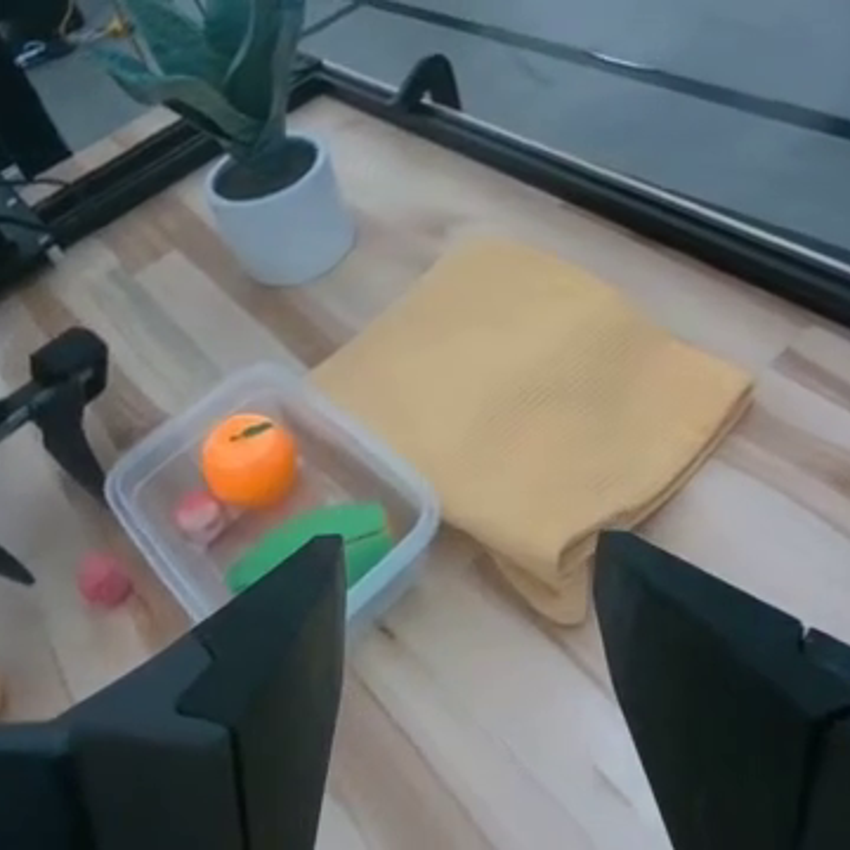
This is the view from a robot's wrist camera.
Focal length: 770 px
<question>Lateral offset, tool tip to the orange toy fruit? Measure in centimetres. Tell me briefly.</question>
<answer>Roughly 9.4 cm left.</answer>
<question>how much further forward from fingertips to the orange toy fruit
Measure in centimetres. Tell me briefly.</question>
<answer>Something like 29.0 cm.</answer>
